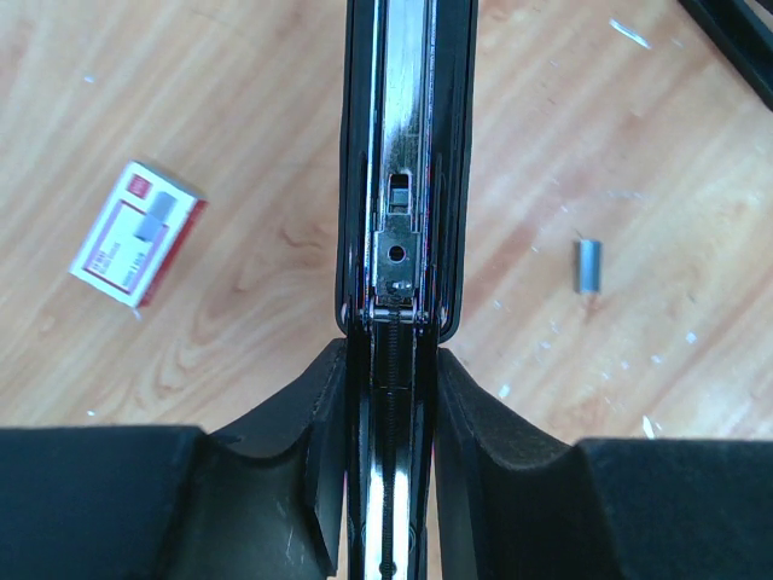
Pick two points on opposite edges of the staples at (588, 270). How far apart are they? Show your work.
True size ≈ 3.2 cm
Edge pixels: (588, 239), (588, 293)
Apparent size = 293 - 239 = 54 px
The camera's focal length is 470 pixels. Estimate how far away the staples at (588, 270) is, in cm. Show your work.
Depth = focal length * true size / apparent size = 470 * 3.2 / 54 = 27.9 cm
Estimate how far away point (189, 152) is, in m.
0.253
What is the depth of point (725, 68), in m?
0.276
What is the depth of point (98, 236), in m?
0.240
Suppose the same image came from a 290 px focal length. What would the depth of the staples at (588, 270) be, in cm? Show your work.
Depth = focal length * true size / apparent size = 290 * 3.2 / 54 = 17.2 cm
